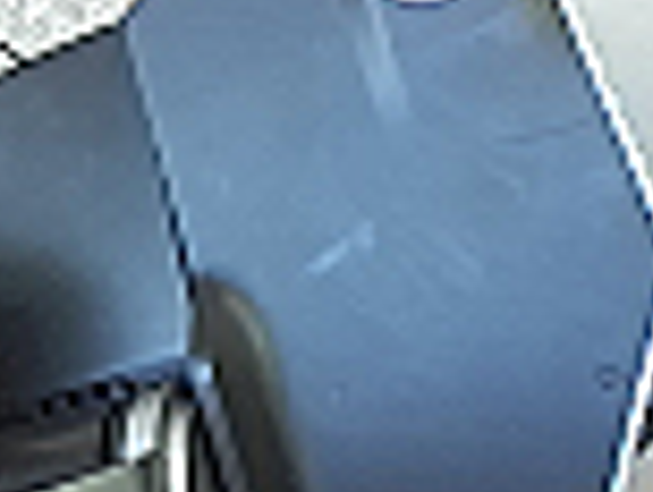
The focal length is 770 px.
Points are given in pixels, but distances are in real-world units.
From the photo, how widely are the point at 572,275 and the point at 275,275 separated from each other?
144 millimetres

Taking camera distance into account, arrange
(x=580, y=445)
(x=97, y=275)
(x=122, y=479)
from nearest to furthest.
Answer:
(x=122, y=479) → (x=580, y=445) → (x=97, y=275)

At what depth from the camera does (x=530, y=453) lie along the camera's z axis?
387 mm

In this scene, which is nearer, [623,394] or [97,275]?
[623,394]

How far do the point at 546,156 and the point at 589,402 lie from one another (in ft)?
0.392

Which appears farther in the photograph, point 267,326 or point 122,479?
point 267,326

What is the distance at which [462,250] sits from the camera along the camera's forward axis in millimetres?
409

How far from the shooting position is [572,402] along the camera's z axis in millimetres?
389

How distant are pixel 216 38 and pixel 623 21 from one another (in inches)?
15.21

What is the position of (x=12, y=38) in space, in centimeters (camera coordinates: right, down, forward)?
(-32.3, -21.7, 74.8)

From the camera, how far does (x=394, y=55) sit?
1.392 feet

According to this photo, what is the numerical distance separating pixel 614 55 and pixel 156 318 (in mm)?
447

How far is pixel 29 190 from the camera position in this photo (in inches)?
19.31

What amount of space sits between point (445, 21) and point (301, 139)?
0.095 metres

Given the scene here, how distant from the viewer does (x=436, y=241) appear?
411 millimetres

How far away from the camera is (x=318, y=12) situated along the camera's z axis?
17.07 inches

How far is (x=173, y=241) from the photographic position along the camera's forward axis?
45.4 cm

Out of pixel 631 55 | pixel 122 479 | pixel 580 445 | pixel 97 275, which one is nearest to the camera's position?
pixel 122 479

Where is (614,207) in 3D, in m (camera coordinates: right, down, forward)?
(0.133, -0.018, 0.399)

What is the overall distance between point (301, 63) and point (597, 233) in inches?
6.83

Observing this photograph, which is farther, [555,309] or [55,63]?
[55,63]

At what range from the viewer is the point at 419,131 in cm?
41.9

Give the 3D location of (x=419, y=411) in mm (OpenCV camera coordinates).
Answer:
(44, 82, 397)
